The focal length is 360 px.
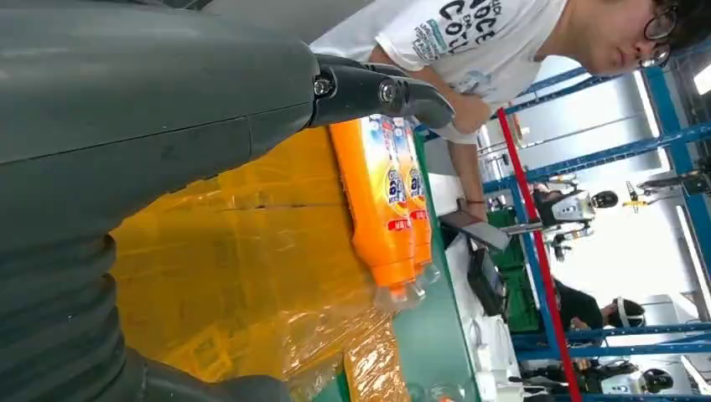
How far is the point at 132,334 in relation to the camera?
20.6 centimetres

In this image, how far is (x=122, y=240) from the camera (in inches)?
8.43

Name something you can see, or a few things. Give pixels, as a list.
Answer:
- crinkled sheet [235,260]

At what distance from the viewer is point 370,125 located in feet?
1.43
